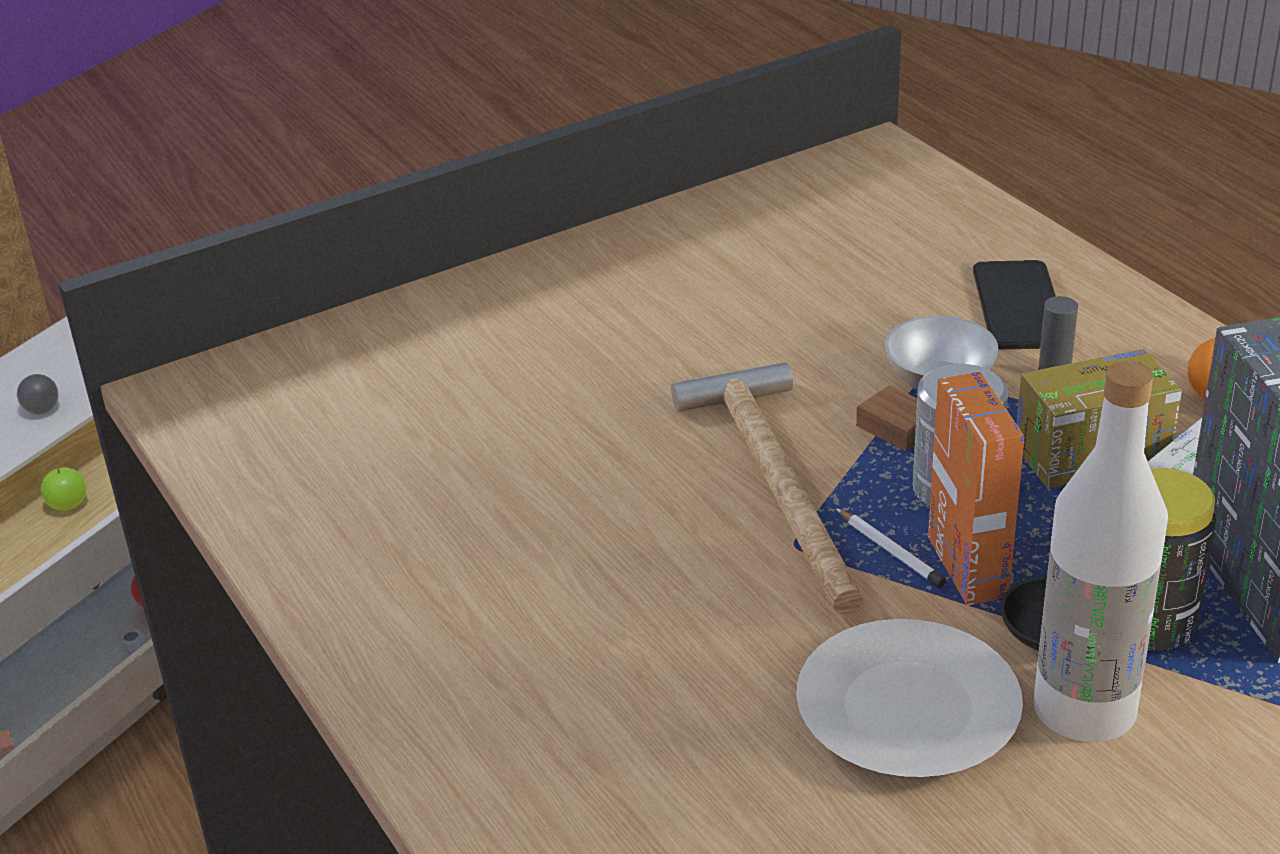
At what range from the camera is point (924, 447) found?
1.568 m

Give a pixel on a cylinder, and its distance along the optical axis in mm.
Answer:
[1058,332], 1706 mm

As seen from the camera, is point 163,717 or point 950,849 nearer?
point 950,849

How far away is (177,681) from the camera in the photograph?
2036mm

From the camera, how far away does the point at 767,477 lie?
5.312 feet

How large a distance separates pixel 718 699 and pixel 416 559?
0.305 meters

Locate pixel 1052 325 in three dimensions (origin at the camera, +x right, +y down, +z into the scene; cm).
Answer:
(37.5, -9.2, 170.5)

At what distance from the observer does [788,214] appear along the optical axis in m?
2.017

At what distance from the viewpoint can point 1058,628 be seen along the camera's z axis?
1330mm

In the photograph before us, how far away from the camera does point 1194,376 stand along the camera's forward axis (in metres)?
1.689

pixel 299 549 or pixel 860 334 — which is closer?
pixel 299 549

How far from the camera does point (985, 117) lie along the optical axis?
4235 mm

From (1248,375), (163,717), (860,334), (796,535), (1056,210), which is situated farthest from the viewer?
(1056,210)

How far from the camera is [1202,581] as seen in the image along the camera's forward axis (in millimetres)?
1415

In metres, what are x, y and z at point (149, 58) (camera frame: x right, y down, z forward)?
(-1.227, -0.922, 4.687)

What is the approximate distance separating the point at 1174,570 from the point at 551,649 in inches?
18.88

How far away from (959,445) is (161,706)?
1712 mm

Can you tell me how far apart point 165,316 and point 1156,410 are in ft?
3.038

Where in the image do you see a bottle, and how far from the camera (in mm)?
(1103, 574), 1279 mm
